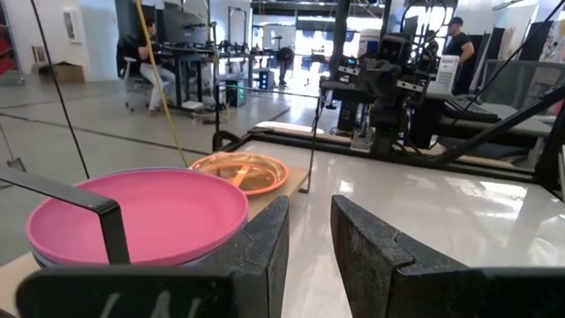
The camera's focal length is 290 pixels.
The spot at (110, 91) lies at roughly 5.3 metres from the camera.
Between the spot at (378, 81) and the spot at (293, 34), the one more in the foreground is the spot at (378, 81).
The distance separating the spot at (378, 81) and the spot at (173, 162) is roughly 2.5 metres.
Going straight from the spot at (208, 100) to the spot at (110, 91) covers 2.1 metres.
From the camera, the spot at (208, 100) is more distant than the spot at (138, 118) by 0.8 metres.
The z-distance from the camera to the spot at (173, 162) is 2.7 metres.
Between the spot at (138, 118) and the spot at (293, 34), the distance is 2.8 metres.
